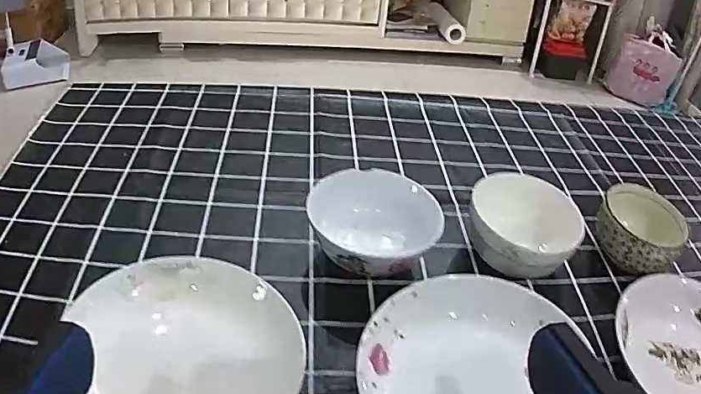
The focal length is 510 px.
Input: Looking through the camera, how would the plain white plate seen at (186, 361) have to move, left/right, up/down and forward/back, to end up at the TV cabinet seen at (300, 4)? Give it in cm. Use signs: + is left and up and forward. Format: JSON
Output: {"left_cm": -6.3, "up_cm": 72.2, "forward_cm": 140.9}
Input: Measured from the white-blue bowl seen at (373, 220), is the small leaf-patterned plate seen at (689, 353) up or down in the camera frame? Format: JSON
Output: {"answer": "down"}
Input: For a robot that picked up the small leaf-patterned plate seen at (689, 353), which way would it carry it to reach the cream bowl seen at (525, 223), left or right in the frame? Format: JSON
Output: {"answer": "left"}
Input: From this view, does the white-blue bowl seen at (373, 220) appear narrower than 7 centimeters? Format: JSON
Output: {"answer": false}
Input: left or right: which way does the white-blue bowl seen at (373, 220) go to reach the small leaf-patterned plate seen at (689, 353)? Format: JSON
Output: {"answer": "right"}
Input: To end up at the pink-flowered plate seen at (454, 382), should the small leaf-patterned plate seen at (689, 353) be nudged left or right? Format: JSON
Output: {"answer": "left"}
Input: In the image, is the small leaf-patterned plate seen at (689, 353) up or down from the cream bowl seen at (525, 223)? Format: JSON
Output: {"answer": "down"}
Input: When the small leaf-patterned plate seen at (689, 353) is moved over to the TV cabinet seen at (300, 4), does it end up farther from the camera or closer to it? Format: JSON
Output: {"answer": "farther"}
